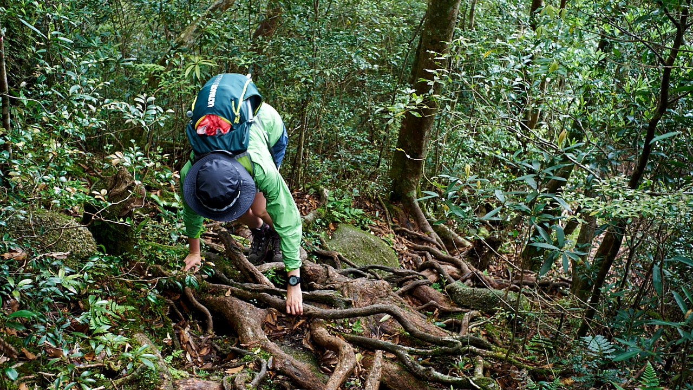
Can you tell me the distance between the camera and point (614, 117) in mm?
4227

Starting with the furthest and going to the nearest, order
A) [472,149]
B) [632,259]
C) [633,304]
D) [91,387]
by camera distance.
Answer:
[472,149] > [632,259] > [633,304] > [91,387]

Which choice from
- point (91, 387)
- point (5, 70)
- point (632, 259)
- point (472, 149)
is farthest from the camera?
point (472, 149)

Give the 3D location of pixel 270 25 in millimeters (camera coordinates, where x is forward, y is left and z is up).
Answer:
(6781, 1051, 2355)

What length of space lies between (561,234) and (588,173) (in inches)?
40.3

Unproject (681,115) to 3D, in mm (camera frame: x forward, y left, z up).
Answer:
(3539, -2433, 576)

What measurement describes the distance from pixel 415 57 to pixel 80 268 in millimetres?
6871

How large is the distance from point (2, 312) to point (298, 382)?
1.71 metres

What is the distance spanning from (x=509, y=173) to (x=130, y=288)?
3688mm

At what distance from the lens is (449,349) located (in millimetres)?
3594

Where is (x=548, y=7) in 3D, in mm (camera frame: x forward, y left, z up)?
(3475, -1439, 1334)

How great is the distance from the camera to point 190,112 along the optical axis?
3291 mm

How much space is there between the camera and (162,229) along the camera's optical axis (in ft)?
12.4

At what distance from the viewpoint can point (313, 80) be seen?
612 cm

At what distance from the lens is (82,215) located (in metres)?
3.71

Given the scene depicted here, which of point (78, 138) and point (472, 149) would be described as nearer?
point (78, 138)

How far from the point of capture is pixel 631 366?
3.58m

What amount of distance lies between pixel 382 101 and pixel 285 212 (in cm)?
608

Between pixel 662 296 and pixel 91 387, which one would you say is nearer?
pixel 91 387

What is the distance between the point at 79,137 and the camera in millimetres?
4012

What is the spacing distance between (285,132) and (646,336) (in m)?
3.34

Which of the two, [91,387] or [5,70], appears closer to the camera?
[91,387]

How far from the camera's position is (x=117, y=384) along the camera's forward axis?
2537 mm
